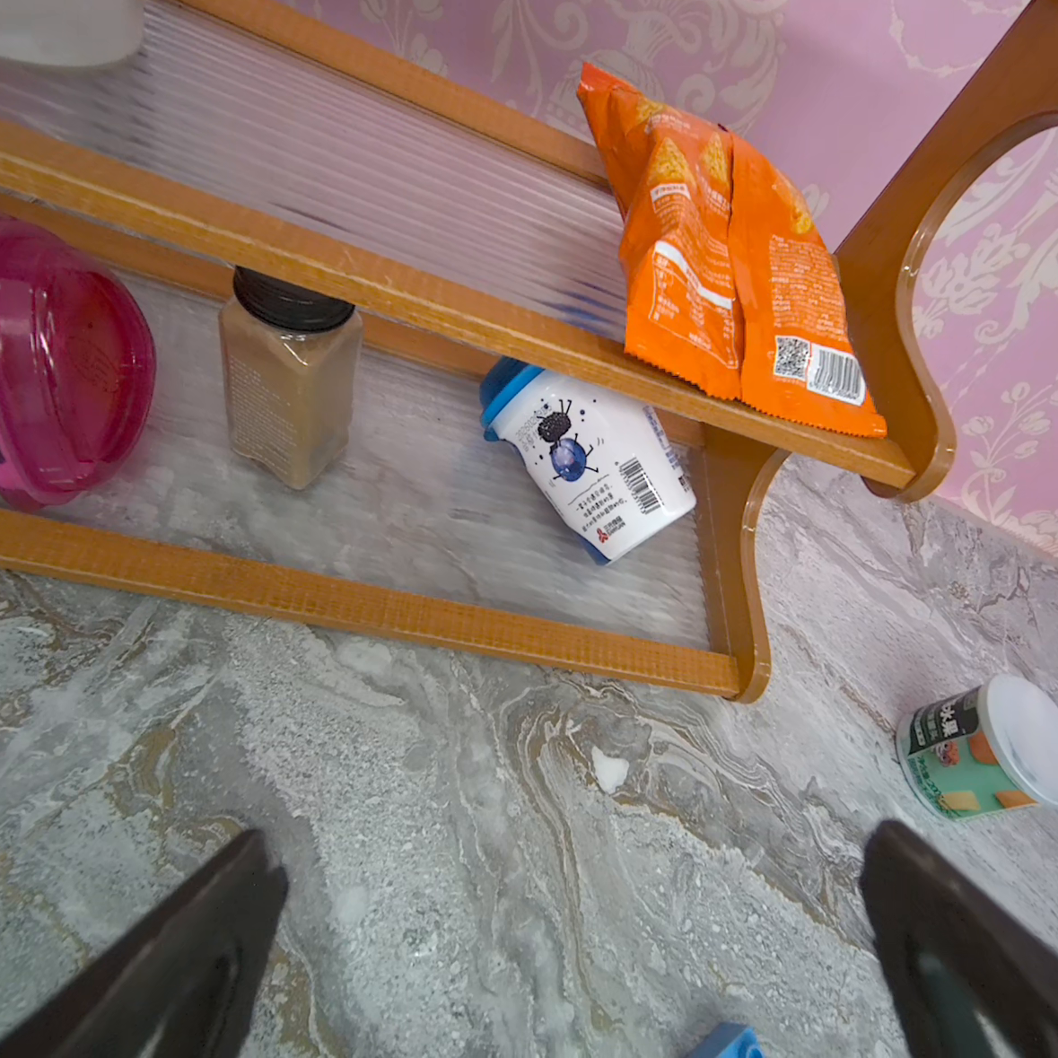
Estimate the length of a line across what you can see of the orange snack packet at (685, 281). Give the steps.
Actual span ≈ 11.2 cm
Edge pixels: (651, 100), (706, 391)
Span in the image = √((706 - 651)² + (391 - 100)²) = 296 px
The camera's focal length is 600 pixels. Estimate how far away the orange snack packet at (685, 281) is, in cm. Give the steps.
Depth = focal length × actual span / span in the image = 600 × 11.2 / 296 = 22.7 cm
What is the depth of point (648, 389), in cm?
21.4
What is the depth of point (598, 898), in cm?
26.8
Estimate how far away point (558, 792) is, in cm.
28.5
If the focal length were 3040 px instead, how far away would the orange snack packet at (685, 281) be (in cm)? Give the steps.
Depth = focal length × actual span / span in the image = 3040 × 11.2 / 296 = 115.0 cm
